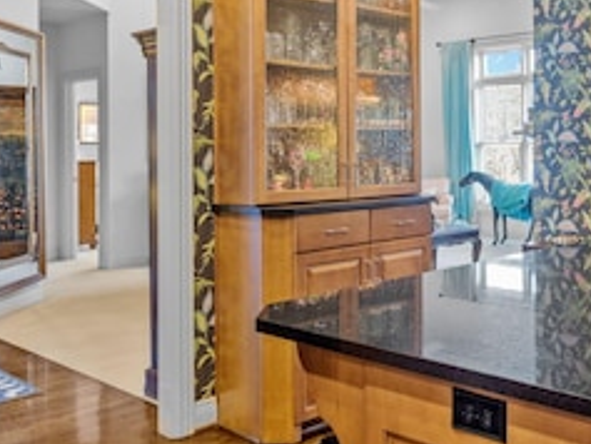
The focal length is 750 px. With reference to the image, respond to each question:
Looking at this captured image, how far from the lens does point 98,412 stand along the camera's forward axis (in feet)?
12.5

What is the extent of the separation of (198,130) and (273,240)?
1.92ft

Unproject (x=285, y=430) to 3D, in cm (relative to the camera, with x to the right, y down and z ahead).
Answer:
(-1, 83, 325)

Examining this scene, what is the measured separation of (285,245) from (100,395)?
1.43 meters

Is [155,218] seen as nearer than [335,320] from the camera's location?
No

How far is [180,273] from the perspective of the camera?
3361 millimetres

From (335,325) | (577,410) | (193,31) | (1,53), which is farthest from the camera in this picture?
(1,53)

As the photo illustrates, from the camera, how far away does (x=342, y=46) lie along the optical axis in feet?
11.0

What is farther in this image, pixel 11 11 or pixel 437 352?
pixel 11 11

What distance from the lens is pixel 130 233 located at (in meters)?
8.05

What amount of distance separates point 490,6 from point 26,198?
4.71 meters

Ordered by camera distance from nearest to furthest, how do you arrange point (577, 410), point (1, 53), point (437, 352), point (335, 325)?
point (577, 410) → point (437, 352) → point (335, 325) → point (1, 53)

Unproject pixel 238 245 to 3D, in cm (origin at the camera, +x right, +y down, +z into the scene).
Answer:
(-21, 9, 329)

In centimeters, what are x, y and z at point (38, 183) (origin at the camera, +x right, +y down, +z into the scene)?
(-204, -37, 690)

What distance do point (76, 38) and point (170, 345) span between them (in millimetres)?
5887

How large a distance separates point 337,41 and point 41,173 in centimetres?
421

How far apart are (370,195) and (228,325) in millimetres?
815

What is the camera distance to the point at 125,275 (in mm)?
7534

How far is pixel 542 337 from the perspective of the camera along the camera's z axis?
1246 mm

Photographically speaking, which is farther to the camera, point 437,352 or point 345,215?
point 345,215

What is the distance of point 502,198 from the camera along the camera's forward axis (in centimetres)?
677

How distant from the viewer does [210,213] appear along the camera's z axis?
11.1 feet

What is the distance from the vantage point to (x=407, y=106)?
3696 millimetres
